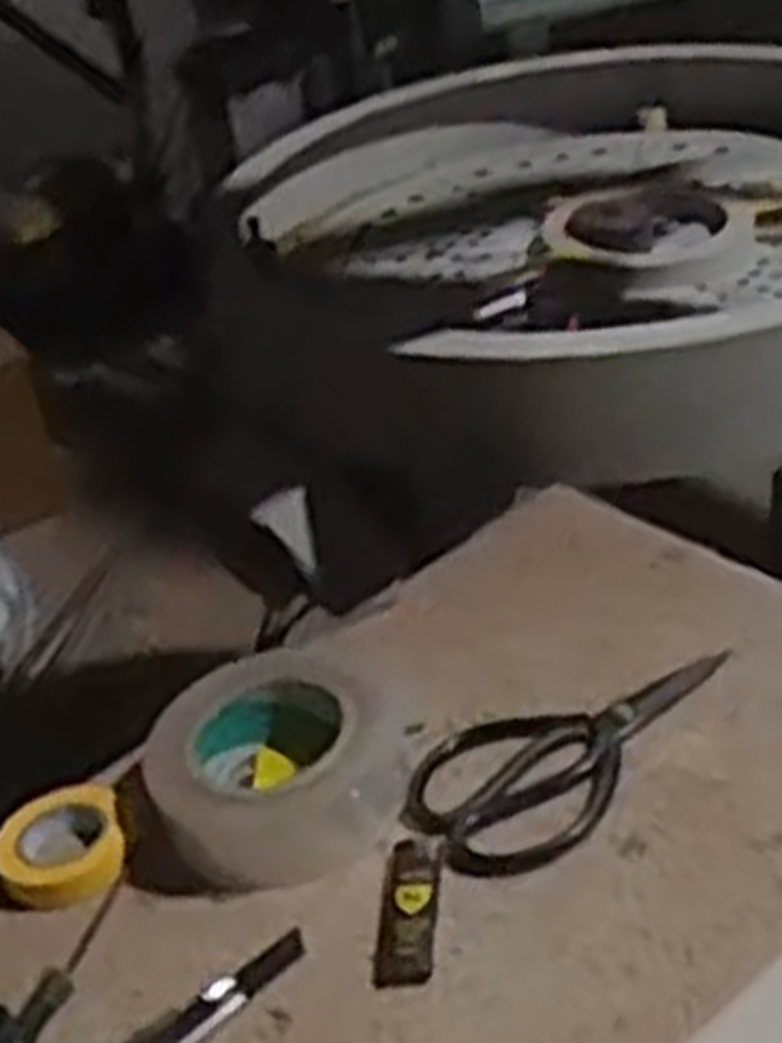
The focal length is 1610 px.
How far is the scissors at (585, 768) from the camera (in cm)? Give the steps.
Edges: (404, 823), (729, 652)
Physical size parallel to the image plane ≈ 19.3 cm
Size in pixels = sqrt((729 - 404)^2 + (823 - 652)^2) = 367 px
Depth = focal length * physical size / size in pixels = 1610 * 19.3 / 367 = 84.7 cm
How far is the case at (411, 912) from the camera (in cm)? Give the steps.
Edges: (413, 836), (401, 987)
Physical size parallel to the image plane ≈ 7.1 cm
Size in pixels = sqrt((413 - 401)^2 + (987 - 836)^2) = 151 px
Depth = focal length * physical size / size in pixels = 1610 * 7.1 / 151 = 75.7 cm
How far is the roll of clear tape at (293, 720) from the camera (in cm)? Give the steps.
Edges: (140, 769), (410, 769)
Physical size parallel to the image plane ≈ 13.7 cm
Size in pixels = 410 - 140 = 270 px
Depth = focal length * physical size / size in pixels = 1610 * 13.7 / 270 = 81.7 cm
